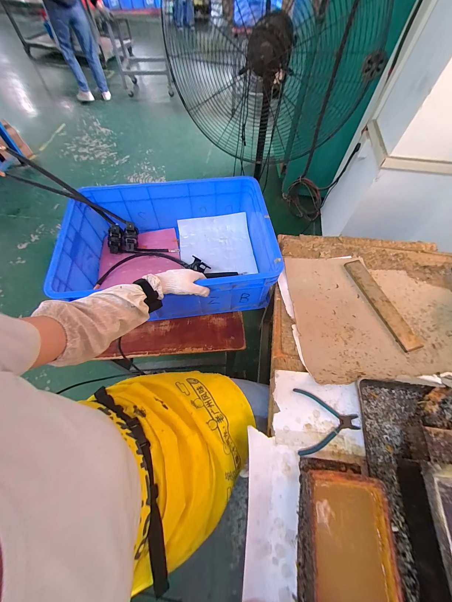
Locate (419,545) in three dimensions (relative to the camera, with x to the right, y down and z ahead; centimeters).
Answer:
(32.9, 41.6, 38.9)

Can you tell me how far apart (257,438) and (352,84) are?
76.78 inches

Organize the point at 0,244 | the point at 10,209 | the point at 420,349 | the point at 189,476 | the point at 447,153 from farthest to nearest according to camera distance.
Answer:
the point at 10,209, the point at 0,244, the point at 447,153, the point at 420,349, the point at 189,476

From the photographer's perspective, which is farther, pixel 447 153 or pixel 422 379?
pixel 447 153

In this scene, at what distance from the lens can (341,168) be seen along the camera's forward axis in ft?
4.996

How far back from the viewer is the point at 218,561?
992mm

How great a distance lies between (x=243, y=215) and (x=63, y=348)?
0.770 m

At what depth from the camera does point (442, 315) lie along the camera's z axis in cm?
66.6

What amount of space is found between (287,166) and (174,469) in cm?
217.1

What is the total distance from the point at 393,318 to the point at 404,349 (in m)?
0.089

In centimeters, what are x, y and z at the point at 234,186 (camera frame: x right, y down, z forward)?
(2.9, -40.7, 81.1)

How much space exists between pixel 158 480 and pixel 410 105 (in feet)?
4.980

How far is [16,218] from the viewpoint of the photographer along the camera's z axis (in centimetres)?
201.7

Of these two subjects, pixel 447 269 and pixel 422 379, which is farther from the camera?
pixel 447 269

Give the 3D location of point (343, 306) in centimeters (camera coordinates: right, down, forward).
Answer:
(34.8, 1.6, 67.9)

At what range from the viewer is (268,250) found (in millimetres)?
685

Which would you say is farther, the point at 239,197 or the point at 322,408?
the point at 239,197

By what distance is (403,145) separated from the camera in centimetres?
96.6

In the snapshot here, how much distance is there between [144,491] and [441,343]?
0.781 metres

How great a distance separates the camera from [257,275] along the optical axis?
0.599 metres

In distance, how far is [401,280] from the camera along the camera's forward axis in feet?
2.391

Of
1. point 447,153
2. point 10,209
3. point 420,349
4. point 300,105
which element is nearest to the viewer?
point 420,349

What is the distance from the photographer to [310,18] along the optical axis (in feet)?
2.635
